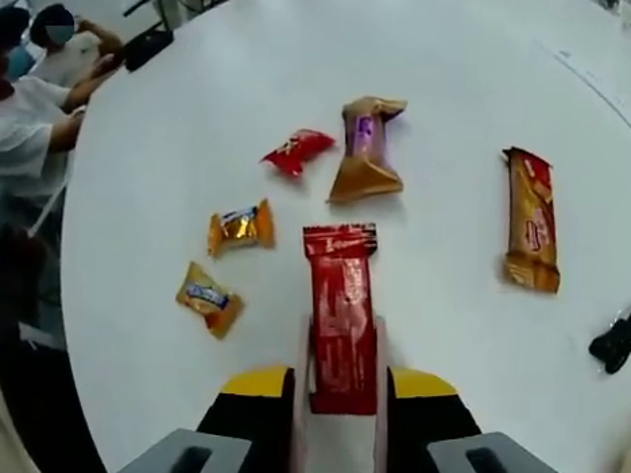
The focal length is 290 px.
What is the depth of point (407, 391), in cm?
8.3
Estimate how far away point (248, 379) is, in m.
0.087
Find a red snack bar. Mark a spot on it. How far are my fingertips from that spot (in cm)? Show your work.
Where the fingertips would meet: at (362, 352), depth ~ 12.8 cm
Red snack bar: at (339, 249), depth ~ 13.7 cm
Forward = object depth - fingertip depth = 13.7 - 12.8 = 0.9 cm
Right of the fingertips ~ -1.1 cm
Down from the fingertips ~ -4.9 cm
Straight-line distance = sqrt(forward**2 + right**2 + down**2) = sqrt(0.9**2 + (-1.1)**2 + (-4.9)**2) = 5.1 cm
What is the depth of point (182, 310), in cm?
15.1
